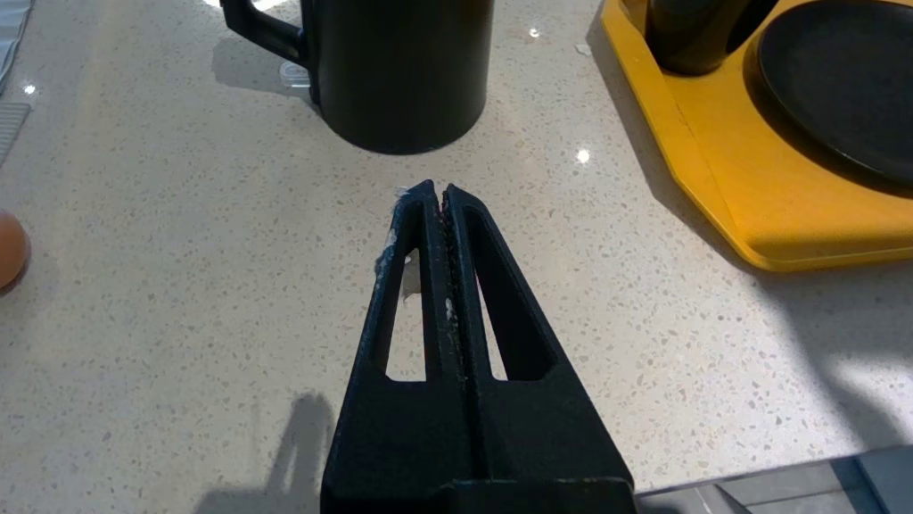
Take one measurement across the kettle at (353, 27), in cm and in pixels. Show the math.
Physical size ≈ 18.1 cm
Opposite edges: (228, 27), (490, 27)
Apparent size = 490 - 228 = 262 px
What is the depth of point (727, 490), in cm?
31.8
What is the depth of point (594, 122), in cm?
46.6
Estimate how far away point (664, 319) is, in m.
0.37
